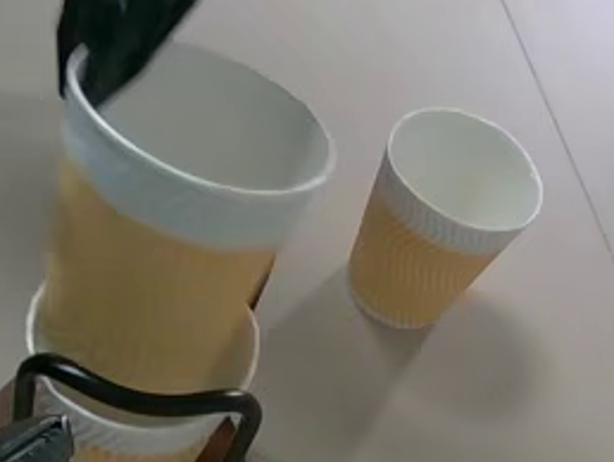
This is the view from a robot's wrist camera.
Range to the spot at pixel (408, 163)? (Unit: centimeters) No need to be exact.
43 cm

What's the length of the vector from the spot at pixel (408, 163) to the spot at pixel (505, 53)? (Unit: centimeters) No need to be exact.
23 cm

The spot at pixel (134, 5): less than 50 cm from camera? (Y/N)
Y

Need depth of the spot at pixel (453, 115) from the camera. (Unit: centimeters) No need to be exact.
43 cm

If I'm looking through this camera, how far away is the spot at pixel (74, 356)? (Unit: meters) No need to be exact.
0.28 m

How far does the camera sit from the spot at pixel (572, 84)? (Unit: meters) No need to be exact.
0.63 m

